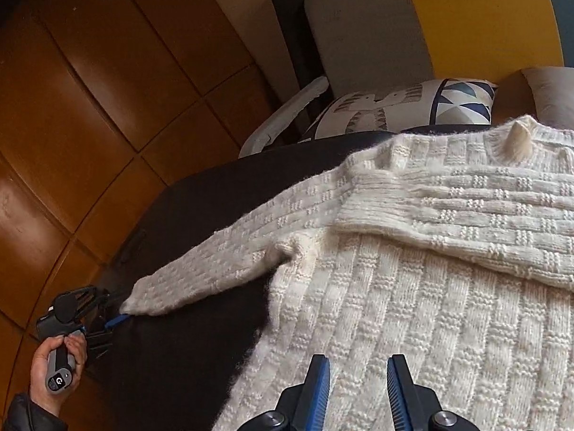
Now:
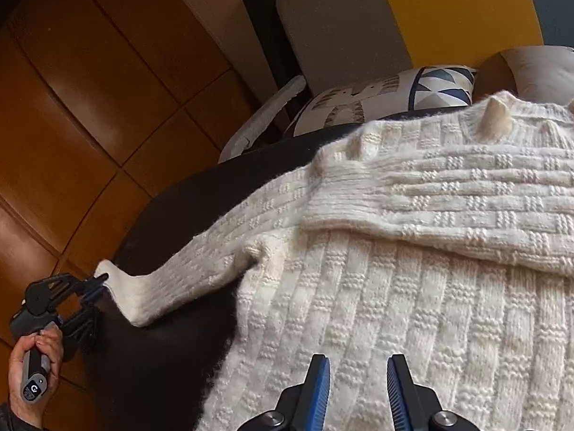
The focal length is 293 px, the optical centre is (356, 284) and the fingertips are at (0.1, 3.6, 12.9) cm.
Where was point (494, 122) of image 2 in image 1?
[516, 146]
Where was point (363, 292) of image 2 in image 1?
[394, 293]
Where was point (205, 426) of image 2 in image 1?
[231, 411]
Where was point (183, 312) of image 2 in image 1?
[205, 303]
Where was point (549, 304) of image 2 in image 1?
[556, 315]
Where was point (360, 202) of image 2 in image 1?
[391, 210]
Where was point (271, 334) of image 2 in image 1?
[304, 326]
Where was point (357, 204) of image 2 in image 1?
[389, 212]
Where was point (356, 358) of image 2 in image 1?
[386, 352]
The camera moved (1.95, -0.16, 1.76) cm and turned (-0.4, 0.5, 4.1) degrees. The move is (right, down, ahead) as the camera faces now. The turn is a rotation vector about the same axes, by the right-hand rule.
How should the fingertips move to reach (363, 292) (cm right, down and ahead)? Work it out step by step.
Same point in image 1: (394, 293)
Lens distortion: small
Corrected for the turn = (394, 293) rotated by (0.4, -0.5, -4.1) degrees = (392, 288)
Parallax in x = 392 - 363 = 29 px
Pixels from centre = 392 - 356 = 36 px
Depth = (focal length × move right - pixels from centre × move ahead) / parallax = (293 × 1.95 - 36 × 1.76) / 29 = (571.35 - 63.36) / 29 = 507.99 / 29 = 17.5 cm
Right of the camera = (x - centre x) × depth / focal length = (363 - 356) × 17.5 / 293 = 0.4 cm
Down from the camera = (y - centre y) × depth / focal length = (292 - 284) × 17.5 / 293 = 0.5 cm
From the fingertips = (right, down, depth) - fingertips = (0.4, 0.5, 17.5) - (0.1, 3.6, 12.9) = (0.3, -3.1, 4.6) cm
Would closing now pinch that exact spot? no
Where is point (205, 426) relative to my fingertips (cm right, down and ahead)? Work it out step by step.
Same point in image 1: (231, 411)
Lens distortion: too large to triangulate
Estimated depth ≈ 16.4 cm
Right of the camera ≈ -10.3 cm
Down from the camera ≈ 9.7 cm
From the fingertips = (right, down, depth) - fingertips = (-10.3, 9.7, 16.4) - (0.1, 3.6, 12.9) = (-10.4, 6.1, 3.5) cm
Would closing now pinch that exact spot? no
